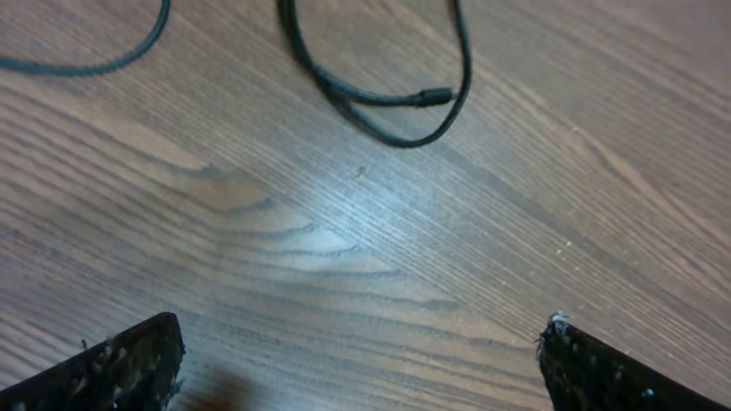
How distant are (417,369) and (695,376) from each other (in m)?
0.239

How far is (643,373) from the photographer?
66 millimetres

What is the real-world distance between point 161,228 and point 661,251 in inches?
14.42

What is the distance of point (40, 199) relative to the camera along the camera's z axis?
0.199 m

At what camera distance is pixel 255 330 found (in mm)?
221

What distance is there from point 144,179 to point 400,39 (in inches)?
7.27

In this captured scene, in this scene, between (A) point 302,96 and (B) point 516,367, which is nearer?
(A) point 302,96

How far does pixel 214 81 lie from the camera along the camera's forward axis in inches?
8.79

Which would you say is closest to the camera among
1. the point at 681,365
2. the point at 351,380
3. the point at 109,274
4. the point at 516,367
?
the point at 109,274

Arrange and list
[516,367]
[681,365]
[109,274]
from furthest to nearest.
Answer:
[681,365] → [516,367] → [109,274]

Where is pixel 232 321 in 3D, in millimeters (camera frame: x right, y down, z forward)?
(-79, 68, 219)

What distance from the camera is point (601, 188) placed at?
285 mm

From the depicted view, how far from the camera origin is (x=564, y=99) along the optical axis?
0.924 ft

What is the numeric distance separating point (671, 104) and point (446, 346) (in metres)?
0.276

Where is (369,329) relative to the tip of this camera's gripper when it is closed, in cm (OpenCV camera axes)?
(0.3, 4.5, 14.2)

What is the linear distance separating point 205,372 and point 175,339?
5.62 inches

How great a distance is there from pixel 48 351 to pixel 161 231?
0.083 m

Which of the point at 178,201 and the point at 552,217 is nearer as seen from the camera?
the point at 178,201

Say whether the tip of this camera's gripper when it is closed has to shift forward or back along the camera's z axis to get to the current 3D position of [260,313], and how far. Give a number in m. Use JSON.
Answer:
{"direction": "forward", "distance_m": 0.127}

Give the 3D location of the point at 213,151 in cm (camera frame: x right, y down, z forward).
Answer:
(-9.2, -3.3, 22.1)

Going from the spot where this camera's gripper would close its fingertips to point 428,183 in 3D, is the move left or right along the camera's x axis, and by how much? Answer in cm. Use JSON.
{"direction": "right", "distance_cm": 4.3}

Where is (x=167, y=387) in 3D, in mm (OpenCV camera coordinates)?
(-48, 44, 89)

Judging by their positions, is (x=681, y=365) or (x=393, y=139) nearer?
(x=393, y=139)

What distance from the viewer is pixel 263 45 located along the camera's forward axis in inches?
9.10

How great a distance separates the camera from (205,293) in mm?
216

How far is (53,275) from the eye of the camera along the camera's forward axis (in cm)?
19.9

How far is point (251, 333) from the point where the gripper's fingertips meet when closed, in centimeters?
14.9
